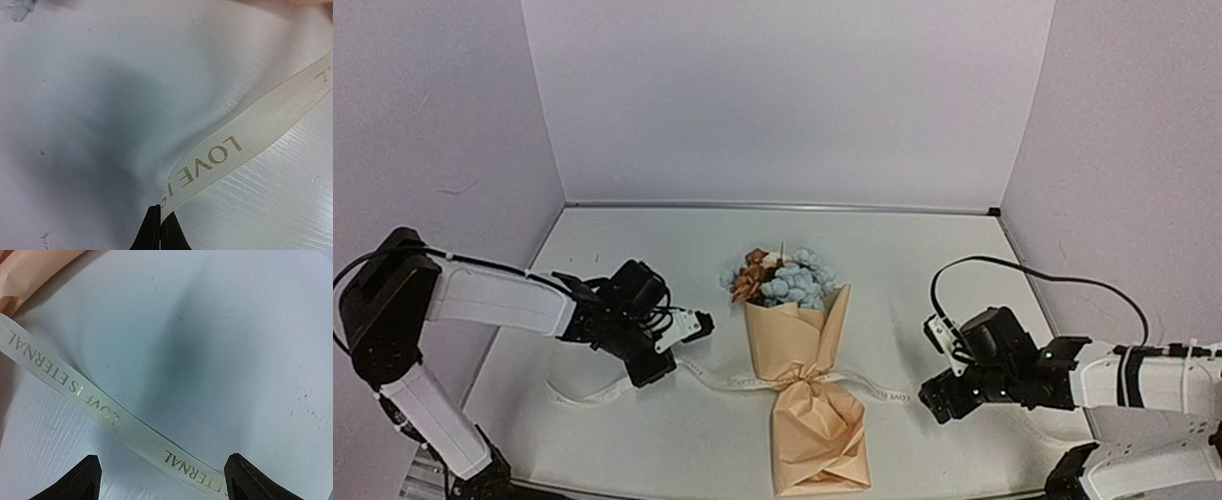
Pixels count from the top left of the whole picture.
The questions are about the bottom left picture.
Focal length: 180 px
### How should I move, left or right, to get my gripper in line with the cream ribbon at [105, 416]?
left

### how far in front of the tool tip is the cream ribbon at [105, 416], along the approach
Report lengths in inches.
about 1.9in

